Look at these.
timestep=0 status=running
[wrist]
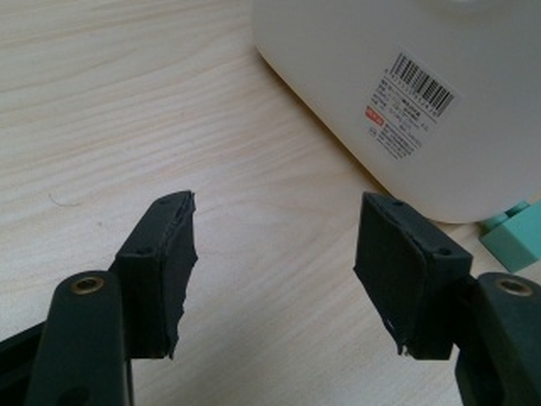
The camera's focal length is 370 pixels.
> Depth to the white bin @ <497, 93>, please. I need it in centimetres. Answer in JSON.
{"answer_cm": 11.3}
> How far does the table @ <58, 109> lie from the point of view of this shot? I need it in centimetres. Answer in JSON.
{"answer_cm": 17.2}
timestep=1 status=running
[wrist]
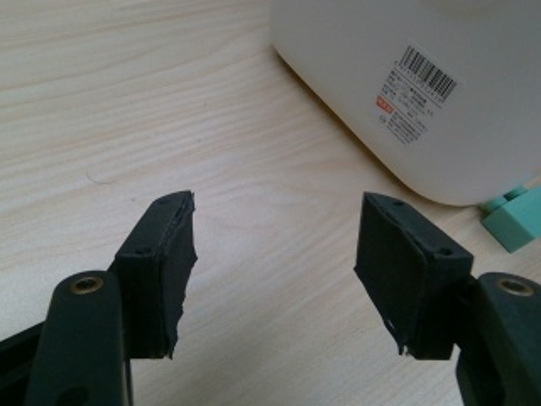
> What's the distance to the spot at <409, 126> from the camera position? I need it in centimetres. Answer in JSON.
{"answer_cm": 15.9}
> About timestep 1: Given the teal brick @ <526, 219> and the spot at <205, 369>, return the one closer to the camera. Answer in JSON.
{"answer": "spot at <205, 369>"}
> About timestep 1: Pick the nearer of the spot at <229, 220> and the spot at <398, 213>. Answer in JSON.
{"answer": "spot at <398, 213>"}
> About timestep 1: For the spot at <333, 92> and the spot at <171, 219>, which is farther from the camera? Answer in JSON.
{"answer": "spot at <333, 92>"}
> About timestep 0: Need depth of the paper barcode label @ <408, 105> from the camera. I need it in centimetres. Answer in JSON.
{"answer_cm": 13.6}
